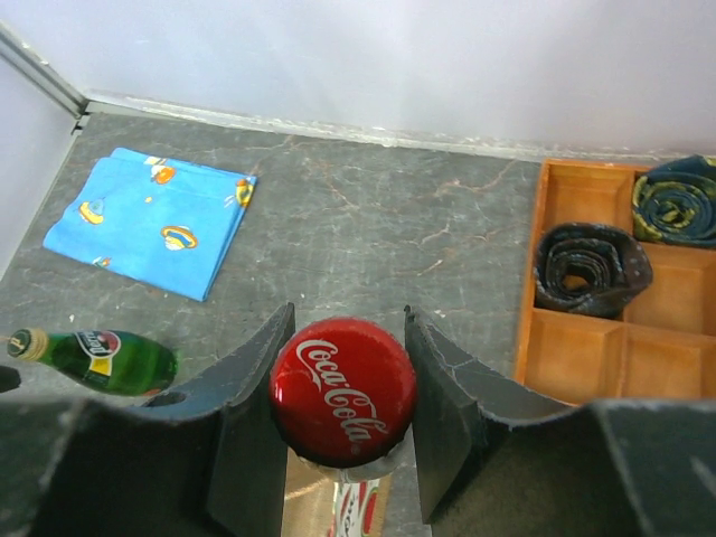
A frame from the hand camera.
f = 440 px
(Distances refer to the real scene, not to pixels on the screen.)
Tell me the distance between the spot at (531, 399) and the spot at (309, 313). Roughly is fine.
~46 centimeters
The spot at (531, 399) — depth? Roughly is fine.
~7 centimeters
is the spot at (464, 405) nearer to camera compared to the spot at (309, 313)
yes
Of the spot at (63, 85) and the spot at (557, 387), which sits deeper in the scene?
the spot at (63, 85)
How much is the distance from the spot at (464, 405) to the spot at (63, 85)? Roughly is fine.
~89 centimeters
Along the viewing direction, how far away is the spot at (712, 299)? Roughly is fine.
~42 centimeters
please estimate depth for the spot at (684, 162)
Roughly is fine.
~42 centimeters
